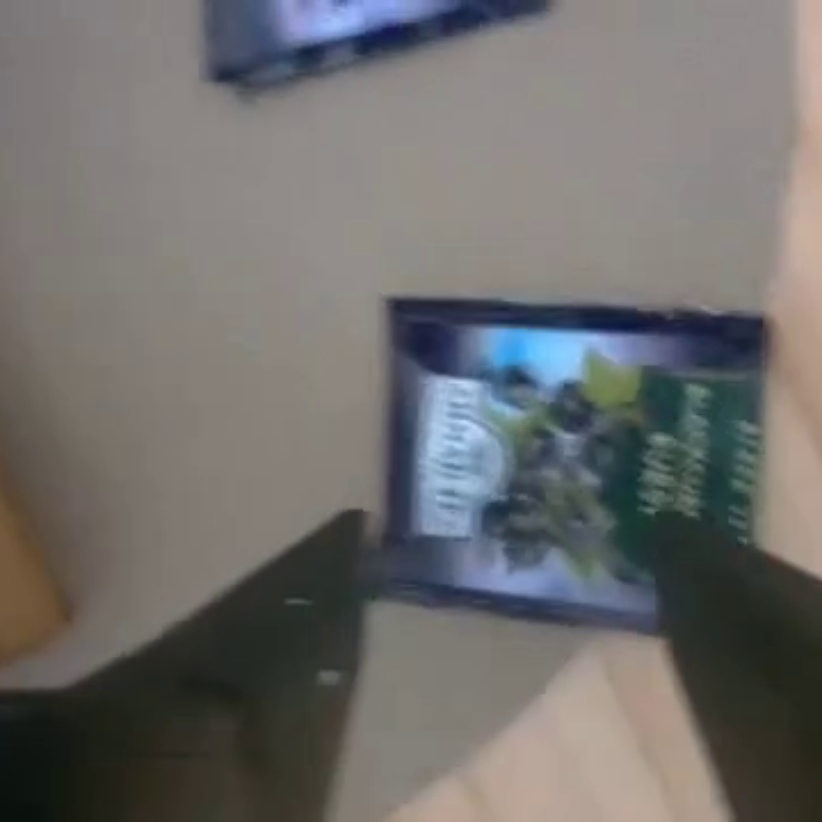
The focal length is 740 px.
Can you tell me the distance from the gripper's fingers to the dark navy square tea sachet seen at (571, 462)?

0.048m

